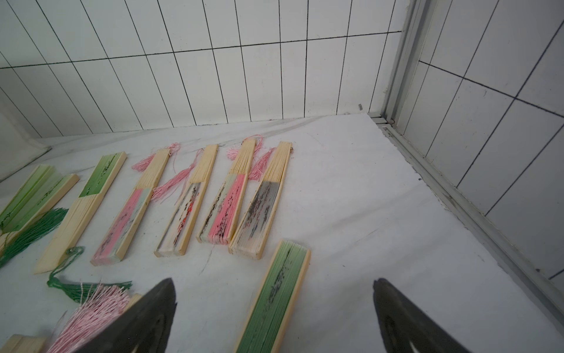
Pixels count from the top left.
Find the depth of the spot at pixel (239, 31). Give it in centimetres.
37.6 cm.

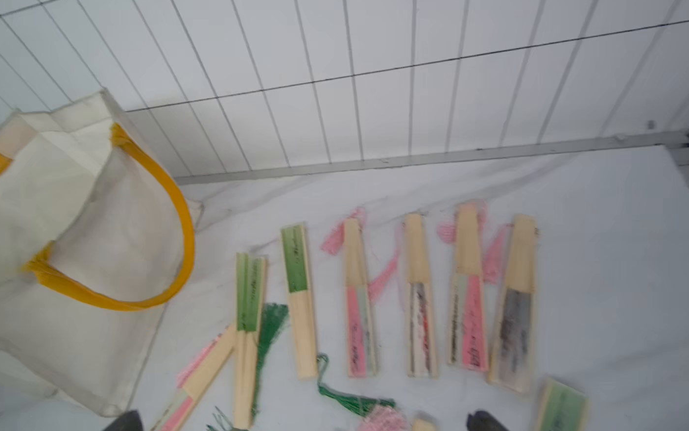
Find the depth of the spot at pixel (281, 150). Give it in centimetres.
56.0 cm.

